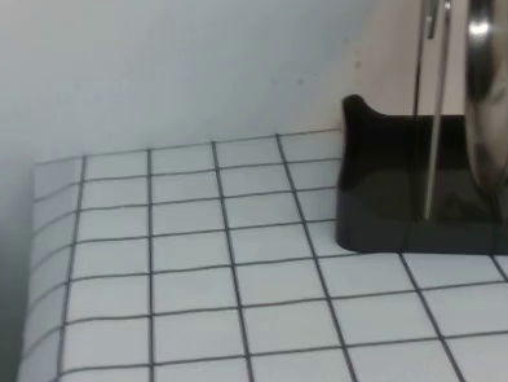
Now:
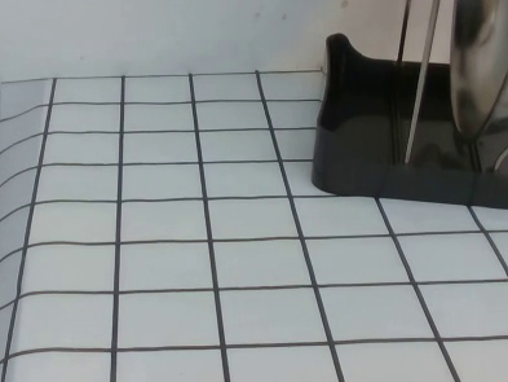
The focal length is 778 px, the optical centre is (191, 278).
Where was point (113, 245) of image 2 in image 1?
[146, 317]
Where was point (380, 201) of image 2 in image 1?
[404, 256]
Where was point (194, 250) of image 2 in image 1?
[225, 318]
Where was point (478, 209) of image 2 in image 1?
[501, 258]
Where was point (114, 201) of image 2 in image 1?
[146, 273]
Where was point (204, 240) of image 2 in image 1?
[234, 307]
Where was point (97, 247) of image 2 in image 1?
[132, 321]
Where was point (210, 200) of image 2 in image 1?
[237, 266]
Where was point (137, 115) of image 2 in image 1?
[164, 187]
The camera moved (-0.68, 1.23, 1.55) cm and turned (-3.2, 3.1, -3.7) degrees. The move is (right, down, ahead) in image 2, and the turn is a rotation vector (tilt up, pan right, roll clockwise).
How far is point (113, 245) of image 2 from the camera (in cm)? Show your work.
In image 1: (146, 317)
Lens distortion: small
With the camera's turn undone = (146, 317) rotated by (3.2, -3.1, 3.7) degrees = (103, 269)
Shift in y = 269 - 245 = 24 px
Pixels from centre = 269 - 278 = -9 px
Depth = (focal length × move down - pixels from centre × move ahead) / shift = (778 × 1.23 - (-9) × 1.55) / 24 = (956.94 - (-13.95)) / 24 = 970.89 / 24 = 40.5 cm
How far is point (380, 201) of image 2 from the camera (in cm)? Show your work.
In image 1: (404, 256)
Lens distortion: small
With the camera's turn undone = (404, 256) rotated by (3.2, -3.1, 3.7) degrees = (362, 225)
Shift in y = 225 - 201 = 24 px
Pixels from centre = 225 - 278 = -53 px
Depth = (focal length × move down - pixels from centre × move ahead) / shift = (778 × 1.23 - (-53) × 1.55) / 24 = (956.94 - (-82.15)) / 24 = 1039.09 / 24 = 43.3 cm
